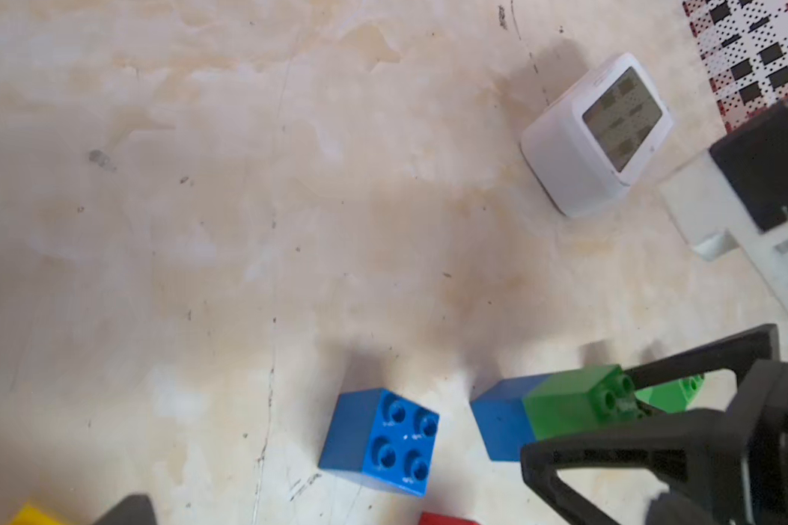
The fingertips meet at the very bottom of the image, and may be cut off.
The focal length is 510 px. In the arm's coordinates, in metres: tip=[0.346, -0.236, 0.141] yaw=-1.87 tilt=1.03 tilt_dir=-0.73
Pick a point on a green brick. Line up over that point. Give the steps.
Green brick: pixel (583, 400)
Going straight down, the gripper lands at: (206, 503)
Error right in the picture ≈ 0.135 m
Error up in the picture ≈ 0.036 m
Picture right, in the arm's axes = (cos(yaw), sin(yaw)) = (cos(-1.87), sin(-1.87)) = (-0.295, -0.956)
Picture up, in the arm's axes = (-sin(yaw), cos(yaw)) = (0.956, -0.295)
Move = error right × picture right + error up × picture up = 0.135 × (-0.295, -0.956) + 0.036 × (0.956, -0.295) = (-0.005, -0.140) m
New position = tip + move = (0.346, -0.236) + (-0.005, -0.140) = (0.341, -0.376) m
Length of the move = √((-0.005)² + (-0.140)²) = 0.140 m
Lined up before moving (within 0.02 m)? 0.140 ≥ 0.02, so no
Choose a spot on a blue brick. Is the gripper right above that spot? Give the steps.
Blue brick: pixel (379, 443)
Going straight down, the gripper lands at: (206, 503)
Error right in the picture ≈ 0.052 m
Error up in the picture ≈ 0.019 m
Picture right, in the arm's axes = (cos(yaw), sin(yaw)) = (cos(-1.87), sin(-1.87)) = (-0.295, -0.956)
Picture up, in the arm's axes = (-sin(yaw), cos(yaw)) = (0.956, -0.295)
Move = error right × picture right + error up × picture up = 0.052 × (-0.295, -0.956) + 0.019 × (0.956, -0.295) = (0.003, -0.055) m
New position = tip + move = (0.346, -0.236) + (0.003, -0.055) = (0.349, -0.291) m
Length of the move = √(0.003² + (-0.055)²) = 0.055 m
Lined up (within 0.02 m)? 0.055 ≥ 0.02, so no
